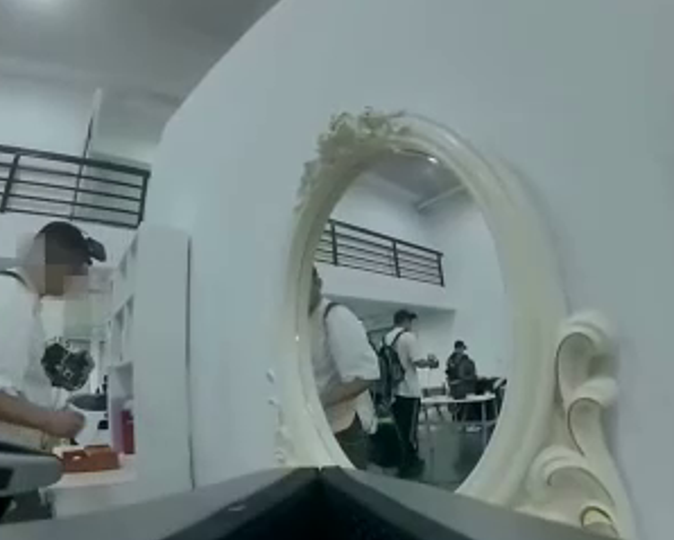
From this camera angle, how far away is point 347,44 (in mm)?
768

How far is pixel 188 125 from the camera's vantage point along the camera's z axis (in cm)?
221.0

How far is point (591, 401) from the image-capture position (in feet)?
0.896

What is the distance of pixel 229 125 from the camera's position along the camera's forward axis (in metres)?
1.409

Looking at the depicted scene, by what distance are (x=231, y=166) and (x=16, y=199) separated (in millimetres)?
3712

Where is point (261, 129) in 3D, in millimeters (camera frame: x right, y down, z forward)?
(-254, -478, 1106)

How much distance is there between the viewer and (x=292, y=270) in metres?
0.722

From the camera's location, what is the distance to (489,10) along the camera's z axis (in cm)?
46.0

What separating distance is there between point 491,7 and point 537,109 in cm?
22.3

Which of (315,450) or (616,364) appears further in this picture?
(315,450)

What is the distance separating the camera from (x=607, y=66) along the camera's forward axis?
0.322m

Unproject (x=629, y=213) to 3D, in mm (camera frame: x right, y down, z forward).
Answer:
(310, -65, 300)

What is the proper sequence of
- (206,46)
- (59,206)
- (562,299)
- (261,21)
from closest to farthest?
(562,299) < (261,21) < (59,206) < (206,46)

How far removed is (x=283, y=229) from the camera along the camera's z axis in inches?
34.66

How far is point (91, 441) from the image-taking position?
2141 millimetres

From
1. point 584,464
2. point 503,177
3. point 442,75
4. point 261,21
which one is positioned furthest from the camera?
point 261,21

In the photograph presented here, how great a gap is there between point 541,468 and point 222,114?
1748 millimetres

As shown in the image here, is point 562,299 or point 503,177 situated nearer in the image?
point 562,299

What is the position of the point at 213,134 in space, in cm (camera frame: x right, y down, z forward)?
(-61.0, -68.6, 160.2)

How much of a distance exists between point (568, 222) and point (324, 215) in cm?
46.1

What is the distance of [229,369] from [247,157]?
2.433 feet

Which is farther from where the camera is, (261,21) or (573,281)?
(261,21)

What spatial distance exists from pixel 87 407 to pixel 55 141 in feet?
11.576
